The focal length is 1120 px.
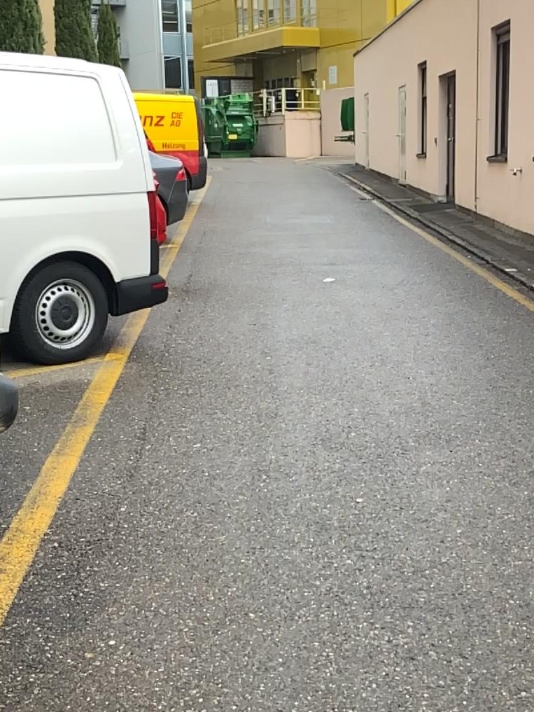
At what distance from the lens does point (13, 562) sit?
3.90m

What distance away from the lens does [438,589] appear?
3.70 meters

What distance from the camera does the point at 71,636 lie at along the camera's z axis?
338cm

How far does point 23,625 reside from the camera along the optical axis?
346 centimetres

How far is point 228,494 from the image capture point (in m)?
4.56

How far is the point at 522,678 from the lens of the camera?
3.09 meters

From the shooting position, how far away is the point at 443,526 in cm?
426

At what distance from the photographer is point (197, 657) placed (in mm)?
3252
